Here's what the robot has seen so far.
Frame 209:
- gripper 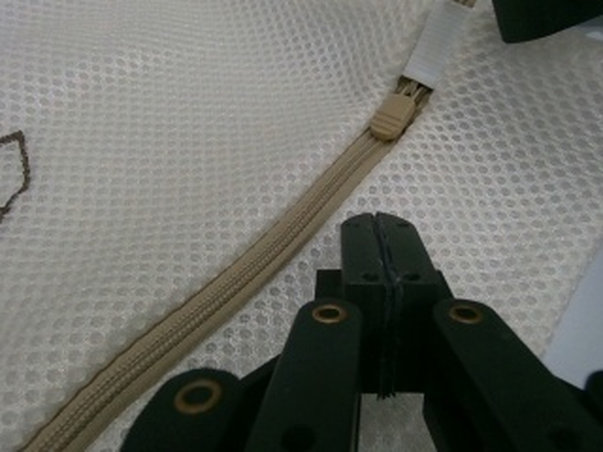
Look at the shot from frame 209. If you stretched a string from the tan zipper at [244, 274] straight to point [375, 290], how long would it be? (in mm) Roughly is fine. 32
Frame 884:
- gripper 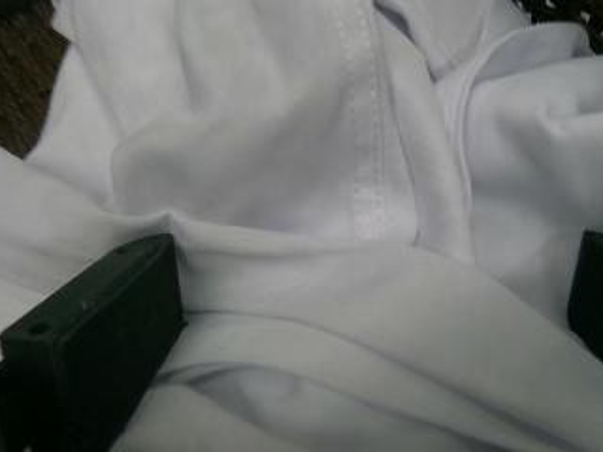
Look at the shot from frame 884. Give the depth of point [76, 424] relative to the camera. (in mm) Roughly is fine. 65
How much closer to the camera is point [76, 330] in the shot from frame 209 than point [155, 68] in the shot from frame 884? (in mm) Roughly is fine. 37
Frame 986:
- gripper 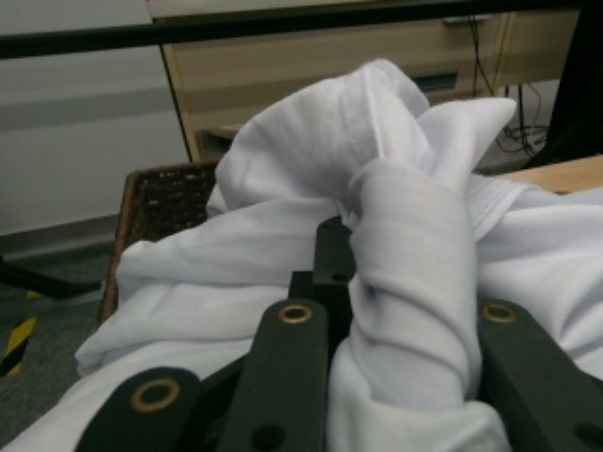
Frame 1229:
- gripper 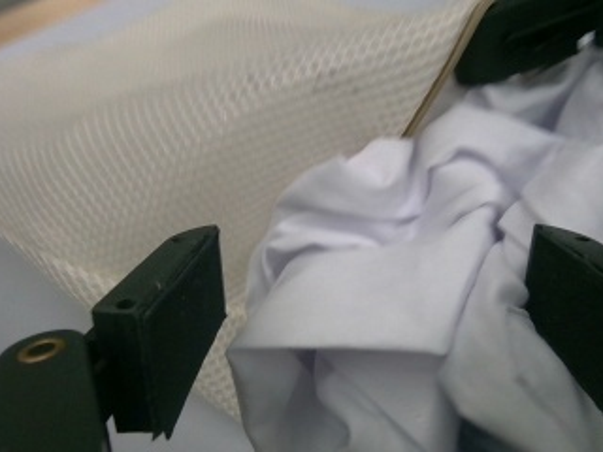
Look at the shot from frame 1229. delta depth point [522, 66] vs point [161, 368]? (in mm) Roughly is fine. 63
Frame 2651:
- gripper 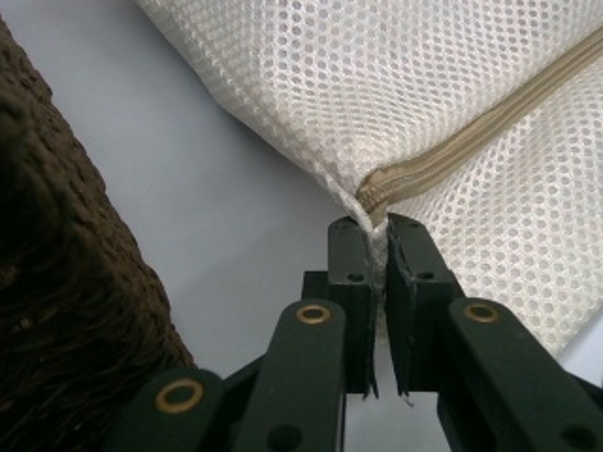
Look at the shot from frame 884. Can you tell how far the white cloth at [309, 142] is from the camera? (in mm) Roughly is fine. 102
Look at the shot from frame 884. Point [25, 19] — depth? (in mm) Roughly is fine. 219
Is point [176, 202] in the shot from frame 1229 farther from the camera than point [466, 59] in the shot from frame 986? No
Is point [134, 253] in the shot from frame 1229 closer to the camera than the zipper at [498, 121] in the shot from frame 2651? No
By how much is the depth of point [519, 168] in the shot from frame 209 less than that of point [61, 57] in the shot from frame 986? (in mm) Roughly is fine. 1037
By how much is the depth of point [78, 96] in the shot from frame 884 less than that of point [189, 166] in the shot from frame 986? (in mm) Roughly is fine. 183
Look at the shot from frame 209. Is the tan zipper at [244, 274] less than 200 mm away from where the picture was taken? Yes
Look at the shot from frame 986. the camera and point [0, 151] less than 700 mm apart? No
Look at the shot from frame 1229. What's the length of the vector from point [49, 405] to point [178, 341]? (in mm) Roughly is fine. 24
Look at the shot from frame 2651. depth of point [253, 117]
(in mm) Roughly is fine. 117
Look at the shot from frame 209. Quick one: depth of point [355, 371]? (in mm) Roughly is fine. 56
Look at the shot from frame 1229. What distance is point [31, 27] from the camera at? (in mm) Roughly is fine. 367
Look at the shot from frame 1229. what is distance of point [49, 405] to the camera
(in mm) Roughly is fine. 56
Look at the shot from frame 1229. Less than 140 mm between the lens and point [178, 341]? Yes
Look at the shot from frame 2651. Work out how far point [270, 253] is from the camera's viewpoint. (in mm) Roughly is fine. 152
